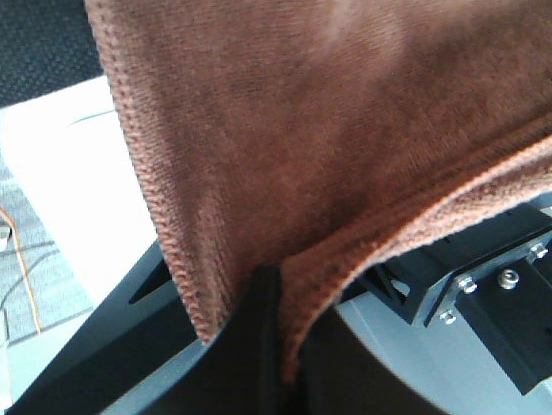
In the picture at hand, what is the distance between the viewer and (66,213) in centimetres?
43.0

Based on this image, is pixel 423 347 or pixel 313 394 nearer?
pixel 313 394

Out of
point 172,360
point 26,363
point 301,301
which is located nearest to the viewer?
point 301,301

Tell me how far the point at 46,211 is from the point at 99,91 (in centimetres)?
15.0

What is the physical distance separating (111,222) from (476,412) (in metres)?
0.323

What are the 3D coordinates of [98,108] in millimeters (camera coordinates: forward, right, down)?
(344, -125, -69)

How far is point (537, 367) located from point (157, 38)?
0.231 m

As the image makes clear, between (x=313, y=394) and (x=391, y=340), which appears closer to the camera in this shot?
(x=313, y=394)

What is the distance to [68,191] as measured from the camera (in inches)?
15.94

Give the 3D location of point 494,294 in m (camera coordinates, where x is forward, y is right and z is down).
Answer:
(0.265, 0.115, 0.045)

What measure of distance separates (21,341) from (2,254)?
0.266 meters

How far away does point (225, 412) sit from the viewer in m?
0.065

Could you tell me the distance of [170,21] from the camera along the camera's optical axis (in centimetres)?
12.0

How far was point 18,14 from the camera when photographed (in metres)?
0.105

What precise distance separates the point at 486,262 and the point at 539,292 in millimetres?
38

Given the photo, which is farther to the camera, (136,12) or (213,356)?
(136,12)

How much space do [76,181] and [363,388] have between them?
37.0 cm

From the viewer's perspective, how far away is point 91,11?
110 mm

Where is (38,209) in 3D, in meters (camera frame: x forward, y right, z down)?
(0.435, -0.207, 0.001)

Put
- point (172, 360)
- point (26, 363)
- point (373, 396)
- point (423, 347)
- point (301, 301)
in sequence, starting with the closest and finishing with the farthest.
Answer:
point (373, 396)
point (301, 301)
point (172, 360)
point (423, 347)
point (26, 363)

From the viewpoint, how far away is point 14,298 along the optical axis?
127.9 centimetres

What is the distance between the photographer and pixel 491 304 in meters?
0.263

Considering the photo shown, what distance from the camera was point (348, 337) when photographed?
0.087m
